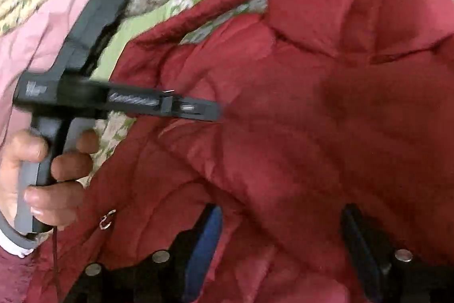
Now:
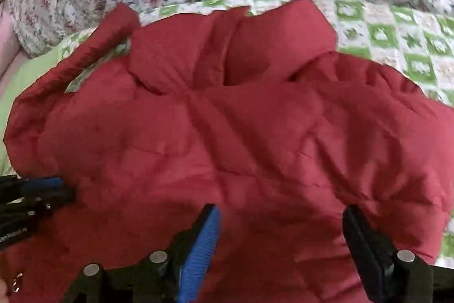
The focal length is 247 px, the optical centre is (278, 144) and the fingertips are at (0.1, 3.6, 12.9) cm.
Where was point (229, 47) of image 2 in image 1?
[379, 14]
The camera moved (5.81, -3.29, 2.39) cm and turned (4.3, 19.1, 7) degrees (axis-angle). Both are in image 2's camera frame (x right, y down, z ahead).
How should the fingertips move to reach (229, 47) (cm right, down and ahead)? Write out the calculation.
In image 1: (379, 14)
Lens distortion: too large to triangulate
Depth by eye ~ 22.8 cm
Right of the camera ~ -4.8 cm
Down from the camera ~ -9.6 cm
Offset = (right, down, depth) - fingertips = (-4.8, -9.6, 22.8) - (0.1, 3.6, 12.9) = (-4.9, -13.2, 9.9) cm
Is that point where the fingertips would close? no
